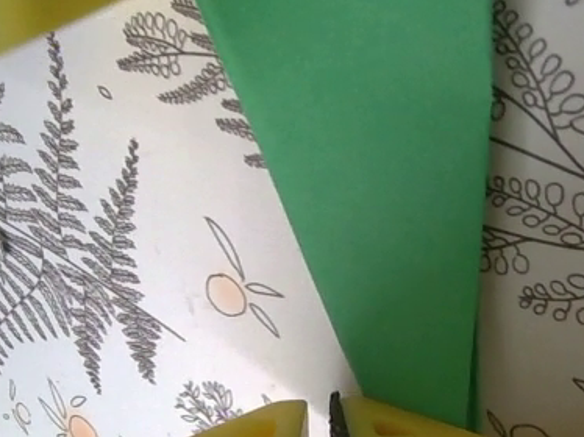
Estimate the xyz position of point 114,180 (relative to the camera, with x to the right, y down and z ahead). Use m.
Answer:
(-0.032, -0.007, 0.112)

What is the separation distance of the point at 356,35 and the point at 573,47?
0.025m

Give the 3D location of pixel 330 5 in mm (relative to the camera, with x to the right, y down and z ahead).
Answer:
(5, -26, 74)

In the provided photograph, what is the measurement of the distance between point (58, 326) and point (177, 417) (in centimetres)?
3.6

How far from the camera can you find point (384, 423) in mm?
81

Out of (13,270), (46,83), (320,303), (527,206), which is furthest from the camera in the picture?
(13,270)

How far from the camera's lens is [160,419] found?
12.7 cm

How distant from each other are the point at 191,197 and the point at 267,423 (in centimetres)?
3.9

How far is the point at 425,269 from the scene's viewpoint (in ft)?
0.255

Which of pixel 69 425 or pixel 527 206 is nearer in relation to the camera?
pixel 527 206

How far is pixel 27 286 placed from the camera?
14.0 cm

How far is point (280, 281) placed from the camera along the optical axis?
0.097 metres

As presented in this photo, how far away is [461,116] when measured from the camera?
0.069 metres

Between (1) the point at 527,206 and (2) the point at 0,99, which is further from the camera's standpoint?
(2) the point at 0,99

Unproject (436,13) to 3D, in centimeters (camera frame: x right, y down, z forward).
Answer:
(1.6, -2.3, 6.7)

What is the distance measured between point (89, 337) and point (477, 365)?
0.279ft

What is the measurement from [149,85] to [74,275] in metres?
0.049

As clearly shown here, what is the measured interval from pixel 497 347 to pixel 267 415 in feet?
0.105

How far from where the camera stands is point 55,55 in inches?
4.37

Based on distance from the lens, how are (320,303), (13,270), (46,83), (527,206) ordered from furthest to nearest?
(13,270), (46,83), (320,303), (527,206)

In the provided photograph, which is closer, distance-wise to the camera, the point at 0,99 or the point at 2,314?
the point at 0,99

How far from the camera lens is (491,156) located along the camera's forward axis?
0.072 m

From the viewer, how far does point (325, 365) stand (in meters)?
0.097
